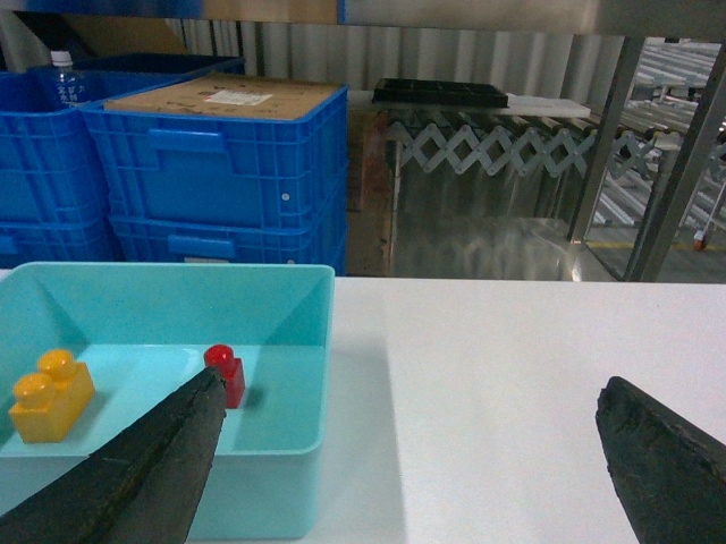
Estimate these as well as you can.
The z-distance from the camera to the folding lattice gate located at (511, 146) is 150.1 cm.
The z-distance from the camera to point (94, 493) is 6.4 cm.
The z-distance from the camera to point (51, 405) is 37.5 cm.
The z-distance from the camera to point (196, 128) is 60.9 cm.
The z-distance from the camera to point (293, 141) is 60.8 cm.
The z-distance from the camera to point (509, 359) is 52.3 cm.
